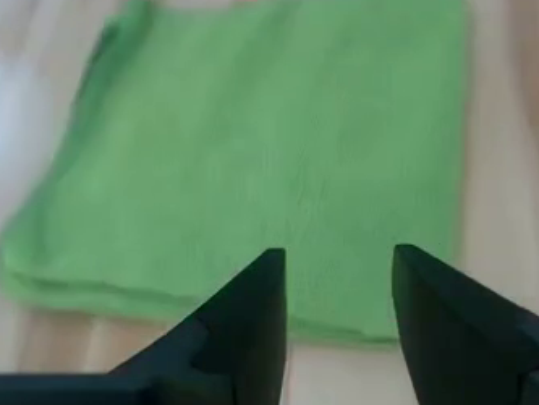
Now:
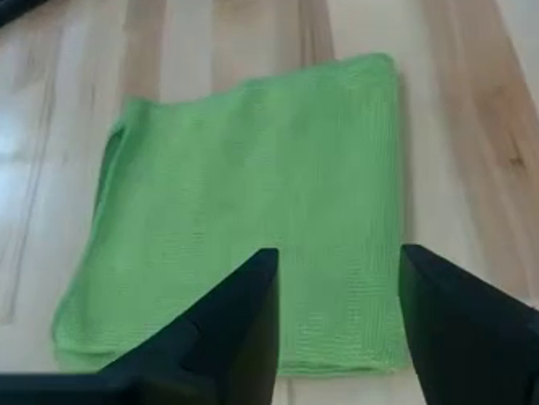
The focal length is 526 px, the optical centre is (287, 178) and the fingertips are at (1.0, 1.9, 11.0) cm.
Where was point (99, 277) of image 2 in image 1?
[65, 196]
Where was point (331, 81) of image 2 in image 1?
[384, 7]
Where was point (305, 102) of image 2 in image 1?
[348, 27]
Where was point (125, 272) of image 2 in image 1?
[99, 193]
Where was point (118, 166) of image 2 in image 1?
[106, 72]
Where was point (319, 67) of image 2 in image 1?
out of view
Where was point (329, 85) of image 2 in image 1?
[381, 11]
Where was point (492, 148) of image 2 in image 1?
out of view
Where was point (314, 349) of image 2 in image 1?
[334, 308]
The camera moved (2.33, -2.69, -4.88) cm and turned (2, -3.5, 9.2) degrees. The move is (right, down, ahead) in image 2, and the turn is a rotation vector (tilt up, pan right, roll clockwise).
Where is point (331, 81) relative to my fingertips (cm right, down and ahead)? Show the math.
Same point in image 1: (384, 7)
Lens distortion: small
Corrected for the turn = (384, 7) rotated by (-2, 3.5, -9.2) degrees = (389, 9)
Disparity in y = 9 - 81 = -72 px
Pixels from centre = 9 - 178 = -169 px
Depth = (focal length * move down - pixels from centre * move ahead) / disparity = (526 * (-2.69) - (-169) * (-4.88)) / (-72) = (-1414.94 - 824.72) / (-72) = -2239.66 / (-72) = 31.1 cm
Right of the camera = (x - centre x) * depth / focal length = (331 - 287) * 31.1 / 526 = 2.6 cm
Down from the camera = (y - centre y) * depth / focal length = (81 - 178) * 31.1 / 526 = -5.7 cm
From the fingertips = (right, down, depth) - fingertips = (2.6, -5.7, 31.1) - (1.0, 1.9, 11.0) = (1.6, -7.6, 20.1) cm
Between the fingers? no
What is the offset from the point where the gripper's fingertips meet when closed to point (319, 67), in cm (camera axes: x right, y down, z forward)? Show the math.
Same point in image 1: out of view, so can't triangulate
Depth by eye: about 30.9 cm
Right of the camera = (x - centre x) * depth / focal length = (319 - 287) * 30.9 / 526 = 1.9 cm
Down from the camera = (y - centre y) * depth / focal length = (67 - 178) * 30.9 / 526 = -6.5 cm
From the fingertips = (right, down, depth) - fingertips = (1.9, -6.5, 30.9) - (1.0, 1.9, 11.0) = (0.9, -8.4, 19.9) cm
Between the fingers? no
